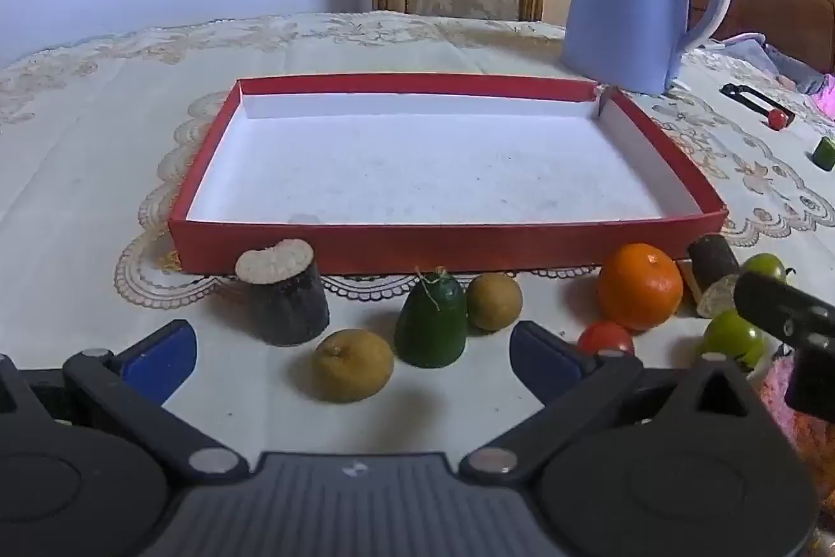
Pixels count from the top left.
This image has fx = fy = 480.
Input: Set the gripper width for the green fruit at (432, 319): how wide is it, in centimeters? Number only.
Output: 3
Input: what depth is the red tomato at (599, 336) at
[centimeters] Number only.
Output: 17
Input: How distant is the green fruit at (432, 319) from the blue kettle at (627, 36), in centimeters? Number only.
Output: 43
Input: checking depth order, the blue kettle at (627, 36) or the green fruit at (432, 319) nearer the camera?
Output: green fruit
